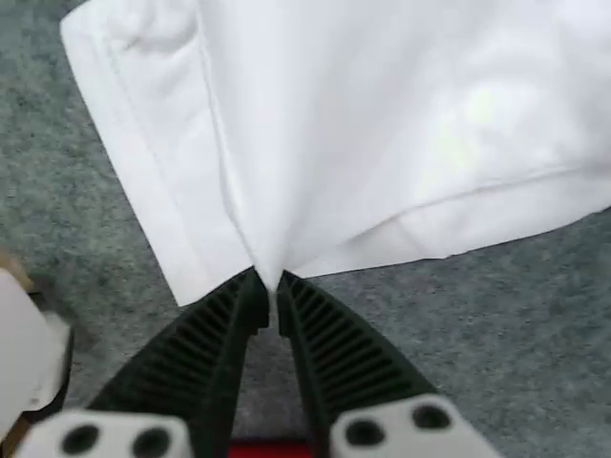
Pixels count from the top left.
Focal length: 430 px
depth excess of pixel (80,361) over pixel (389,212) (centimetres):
3.7
